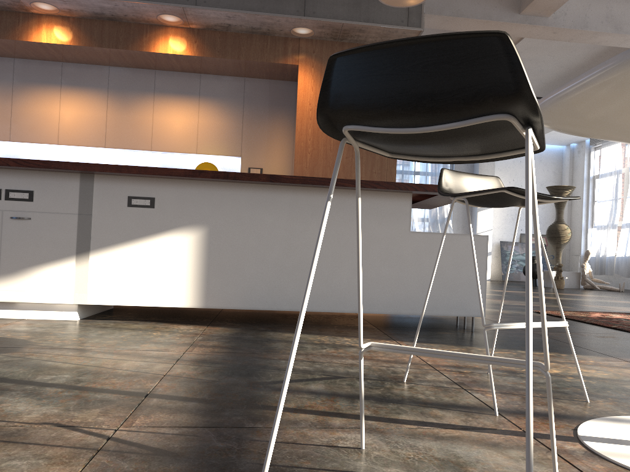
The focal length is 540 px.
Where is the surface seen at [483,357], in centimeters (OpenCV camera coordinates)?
(31, 23, 114)

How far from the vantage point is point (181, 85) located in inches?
237

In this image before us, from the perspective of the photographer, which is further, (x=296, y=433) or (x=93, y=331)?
(x=93, y=331)

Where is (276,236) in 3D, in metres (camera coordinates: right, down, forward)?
(-0.39, -0.07, 3.49)

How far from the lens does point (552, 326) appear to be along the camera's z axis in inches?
74.9

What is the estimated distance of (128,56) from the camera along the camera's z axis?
18.5 ft

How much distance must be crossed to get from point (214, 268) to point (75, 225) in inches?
34.4

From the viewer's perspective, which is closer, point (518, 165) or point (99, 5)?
point (99, 5)

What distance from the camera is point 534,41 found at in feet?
27.9

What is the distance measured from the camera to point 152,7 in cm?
508

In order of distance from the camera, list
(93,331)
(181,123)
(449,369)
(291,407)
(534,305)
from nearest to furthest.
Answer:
(291,407), (449,369), (93,331), (181,123), (534,305)

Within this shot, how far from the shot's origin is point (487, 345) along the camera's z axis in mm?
1750

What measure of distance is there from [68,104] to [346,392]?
5.35 metres

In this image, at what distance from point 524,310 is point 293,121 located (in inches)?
128

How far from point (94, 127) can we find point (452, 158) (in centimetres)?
564

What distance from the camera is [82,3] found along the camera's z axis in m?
5.05

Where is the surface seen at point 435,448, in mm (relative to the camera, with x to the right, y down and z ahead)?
(244, 502, 1359)

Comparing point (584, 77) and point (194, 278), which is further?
point (194, 278)

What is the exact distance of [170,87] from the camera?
19.7 feet

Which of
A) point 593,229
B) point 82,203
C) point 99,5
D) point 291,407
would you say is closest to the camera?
point 291,407

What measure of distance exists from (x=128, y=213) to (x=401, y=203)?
5.67 ft

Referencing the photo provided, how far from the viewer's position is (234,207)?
3.46 m

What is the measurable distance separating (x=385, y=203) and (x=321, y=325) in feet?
3.05
